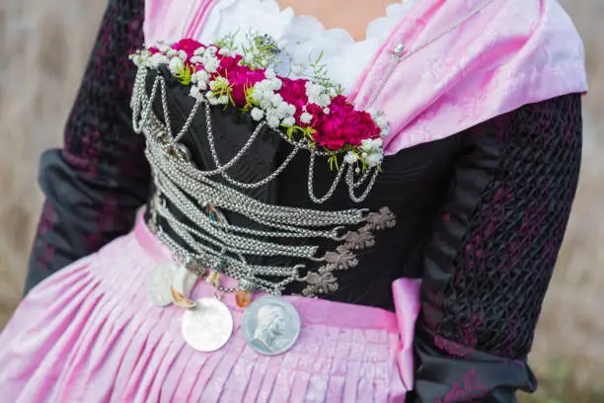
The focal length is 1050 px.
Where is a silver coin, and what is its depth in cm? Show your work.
Position in the image: (270, 325)
Edge pixels: (245, 310), (296, 340)
Span in pixels = √((296 − 245)² + (340 − 310)²) = 59 px
Physical span ≈ 5.8 cm
Distance from the camera = focal length × physical span / span in pixels = 1050 × 5.8 / 59 = 103.2 cm
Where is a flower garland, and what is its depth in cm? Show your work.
Position in the image: (274, 95)
Edge pixels: (136, 51), (381, 144)
Span in pixels = √((381 − 136)² + (144 − 51)²) = 262 px
Physical span ≈ 23.7 cm
Distance from the camera = focal length × physical span / span in pixels = 1050 × 23.7 / 262 = 95.0 cm
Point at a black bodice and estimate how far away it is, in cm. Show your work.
Position in the image: (289, 188)
Edge pixels: (147, 90), (425, 244)
Span in pixels = √((425 − 147)² + (244 − 90)²) = 318 px
Physical span ≈ 30.5 cm
Distance from the camera = focal length × physical span / span in pixels = 1050 × 30.5 / 318 = 100.7 cm
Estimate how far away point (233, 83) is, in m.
0.95
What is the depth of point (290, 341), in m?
1.03
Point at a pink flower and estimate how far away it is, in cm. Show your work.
Position in the image: (344, 126)
Edge pixels: (315, 133), (373, 121)
Span in pixels = √((373 − 315)² + (133 − 121)²) = 59 px
Physical span ≈ 5.4 cm
Distance from the camera = focal length × physical span / span in pixels = 1050 × 5.4 / 59 = 96.1 cm
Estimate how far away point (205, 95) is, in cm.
96.5
